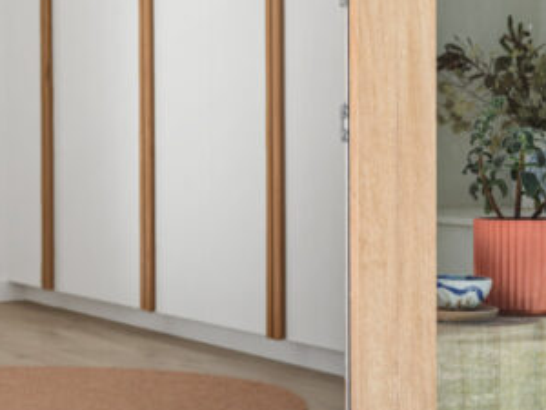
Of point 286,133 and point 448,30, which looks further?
point 286,133

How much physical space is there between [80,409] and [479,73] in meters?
2.68

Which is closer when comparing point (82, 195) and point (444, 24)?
point (444, 24)

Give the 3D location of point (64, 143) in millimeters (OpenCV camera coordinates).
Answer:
(-902, -269, 7569)

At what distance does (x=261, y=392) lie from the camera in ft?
17.9

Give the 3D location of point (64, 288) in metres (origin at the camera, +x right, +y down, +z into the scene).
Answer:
(-0.91, 0.37, 7.60)

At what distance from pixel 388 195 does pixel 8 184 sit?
562cm

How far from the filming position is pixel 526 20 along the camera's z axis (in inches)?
114

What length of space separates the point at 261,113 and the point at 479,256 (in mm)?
3216

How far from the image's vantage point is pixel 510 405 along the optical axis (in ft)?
9.54

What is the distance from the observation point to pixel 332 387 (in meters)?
5.58

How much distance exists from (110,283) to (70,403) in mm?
1887

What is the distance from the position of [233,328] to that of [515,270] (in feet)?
11.5

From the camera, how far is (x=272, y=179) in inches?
233

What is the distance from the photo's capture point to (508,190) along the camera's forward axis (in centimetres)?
289

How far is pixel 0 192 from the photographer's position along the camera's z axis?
8.21 metres

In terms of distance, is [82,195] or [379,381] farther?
[82,195]

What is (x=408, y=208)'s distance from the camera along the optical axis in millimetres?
2767

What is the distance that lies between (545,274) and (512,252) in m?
0.09

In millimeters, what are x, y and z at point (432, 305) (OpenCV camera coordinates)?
(260, 164, 2798)

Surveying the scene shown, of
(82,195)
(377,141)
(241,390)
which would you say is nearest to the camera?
(377,141)

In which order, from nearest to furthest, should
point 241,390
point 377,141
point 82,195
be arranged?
point 377,141 < point 241,390 < point 82,195

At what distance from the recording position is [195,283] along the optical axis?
21.4 ft
